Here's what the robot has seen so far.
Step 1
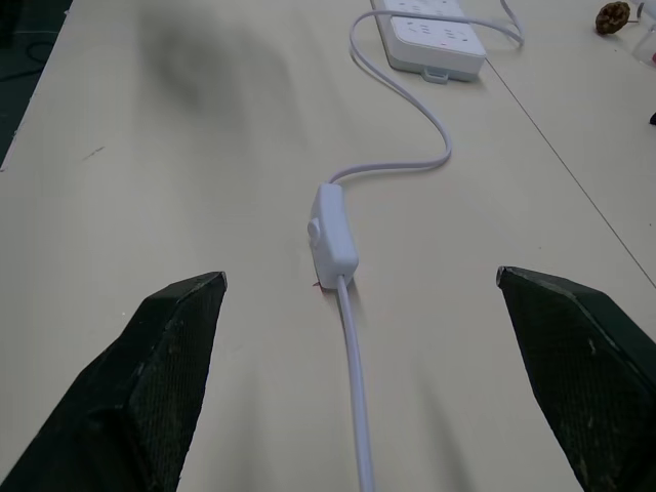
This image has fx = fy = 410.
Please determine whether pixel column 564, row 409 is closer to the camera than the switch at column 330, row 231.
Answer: yes
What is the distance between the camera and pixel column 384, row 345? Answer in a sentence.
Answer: The picture puts pixel column 384, row 345 at a depth of 20.0 centimetres.
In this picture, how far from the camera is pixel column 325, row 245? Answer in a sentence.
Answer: The camera is separated from pixel column 325, row 245 by 20.2 centimetres.
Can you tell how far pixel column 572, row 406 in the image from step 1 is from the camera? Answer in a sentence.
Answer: Pixel column 572, row 406 in the image from step 1 is at a depth of 7.3 centimetres.
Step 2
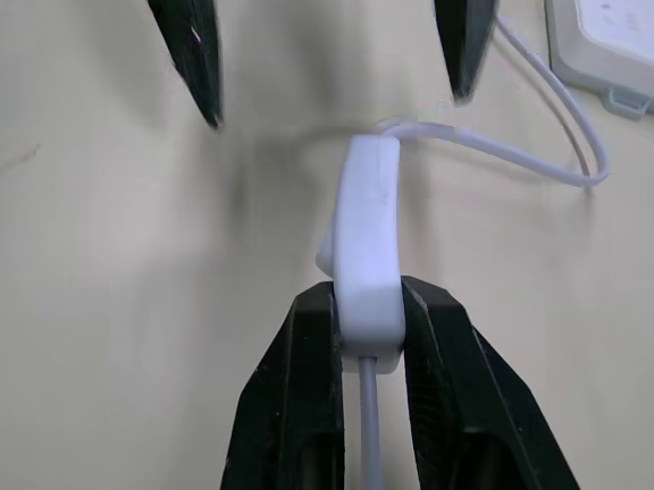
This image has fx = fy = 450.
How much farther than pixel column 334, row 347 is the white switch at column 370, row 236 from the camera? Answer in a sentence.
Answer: Taking pixel column 334, row 347 as the reference, the white switch at column 370, row 236 is farther away by 2.1 centimetres.
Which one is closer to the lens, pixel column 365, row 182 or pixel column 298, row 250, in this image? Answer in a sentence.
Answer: Between pixel column 365, row 182 and pixel column 298, row 250, the lens is nearest to pixel column 365, row 182.
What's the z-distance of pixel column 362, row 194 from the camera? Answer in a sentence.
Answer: Along the camera's viewing axis, pixel column 362, row 194 is 9.6 centimetres out.
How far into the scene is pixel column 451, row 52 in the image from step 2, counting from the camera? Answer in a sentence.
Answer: Judging by eye, pixel column 451, row 52 in the image from step 2 is 11.7 centimetres from the camera.
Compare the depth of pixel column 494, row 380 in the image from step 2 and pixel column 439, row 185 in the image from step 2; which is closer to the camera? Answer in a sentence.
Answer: Between pixel column 494, row 380 in the image from step 2 and pixel column 439, row 185 in the image from step 2, the lens is nearest to pixel column 494, row 380 in the image from step 2.
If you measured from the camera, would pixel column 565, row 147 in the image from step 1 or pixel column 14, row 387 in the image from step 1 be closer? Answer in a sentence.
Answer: Of pixel column 565, row 147 in the image from step 1 and pixel column 14, row 387 in the image from step 1, the camera is closer to pixel column 14, row 387 in the image from step 1.
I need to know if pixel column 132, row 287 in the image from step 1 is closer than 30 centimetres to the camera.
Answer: yes
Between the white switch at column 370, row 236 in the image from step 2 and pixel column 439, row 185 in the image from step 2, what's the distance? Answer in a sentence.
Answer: The straight-line distance between the white switch at column 370, row 236 in the image from step 2 and pixel column 439, row 185 in the image from step 2 is 11.4 centimetres.
